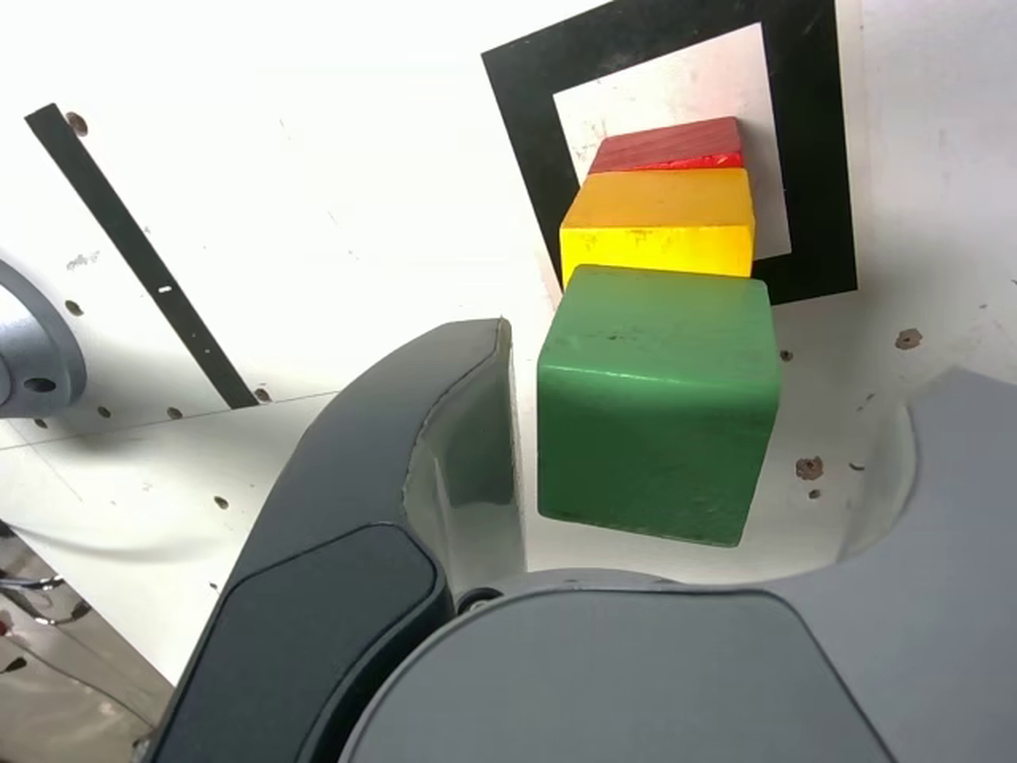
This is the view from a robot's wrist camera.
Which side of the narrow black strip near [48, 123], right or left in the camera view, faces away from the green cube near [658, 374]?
left
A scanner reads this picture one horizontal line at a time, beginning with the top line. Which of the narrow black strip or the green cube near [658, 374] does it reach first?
the narrow black strip
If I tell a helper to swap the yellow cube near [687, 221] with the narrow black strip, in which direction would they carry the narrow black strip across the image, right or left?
right
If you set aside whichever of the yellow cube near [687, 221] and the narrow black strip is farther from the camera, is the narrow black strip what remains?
no
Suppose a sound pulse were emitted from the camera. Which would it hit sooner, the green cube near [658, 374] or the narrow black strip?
the green cube
